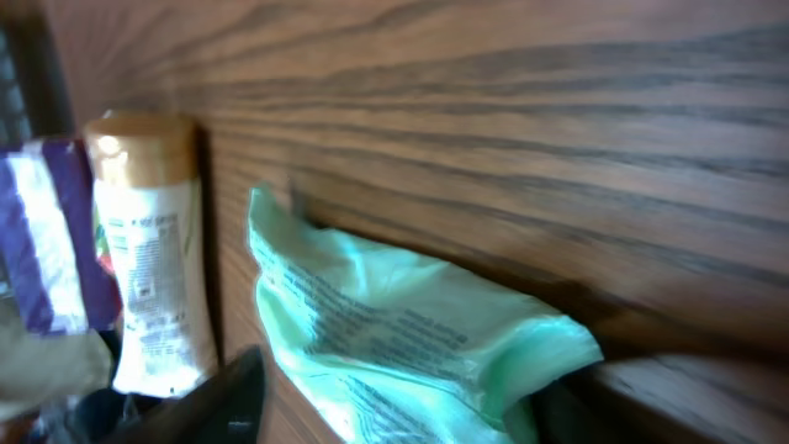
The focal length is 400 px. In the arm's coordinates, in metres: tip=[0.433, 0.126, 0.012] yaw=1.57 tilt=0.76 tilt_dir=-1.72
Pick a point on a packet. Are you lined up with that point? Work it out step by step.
Packet: at (407, 333)
Where the gripper would land if lowered straight down: (389, 366)
Gap right in the image ≈ 0.001 m
Gap up in the image ≈ 0.007 m
Image right, in the arm's axes = (cos(yaw), sin(yaw)) = (cos(1.57), sin(1.57)) = (0.001, 1.000)
Image up, in the arm's axes = (-sin(yaw), cos(yaw)) = (-1.000, 0.001)
Move = gap right · image right + gap up · image up = 0.001 · (0.001, 1.000) + 0.007 · (-1.000, 0.001) = (-0.007, 0.001) m
New position = tip + move = (0.433, 0.126) + (-0.007, 0.001) = (0.426, 0.127) m
Distance to move = √((-0.007)² + 0.001²) = 0.007 m
Lined up (within 0.02 m)? 0.007 < 0.02, so yes
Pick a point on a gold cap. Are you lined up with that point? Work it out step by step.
Gold cap: at (146, 148)
Where the gripper would land if lowered straight down: (389, 366)
Gap right in the image ≈ -0.157 m
Gap up in the image ≈ 0.035 m
Image right, in the arm's axes = (cos(yaw), sin(yaw)) = (cos(1.57), sin(1.57)) = (0.001, 1.000)
Image up, in the arm's axes = (-sin(yaw), cos(yaw)) = (-1.000, 0.001)
Move = gap right · image right + gap up · image up = -0.157 · (0.001, 1.000) + 0.035 · (-1.000, 0.001) = (-0.035, -0.157) m
New position = tip + move = (0.433, 0.126) + (-0.035, -0.157) = (0.398, -0.031) m
Distance to move = √((-0.035)² + (-0.157)²) = 0.161 m
Lined up (within 0.02 m)? 0.161 ≥ 0.02, so no
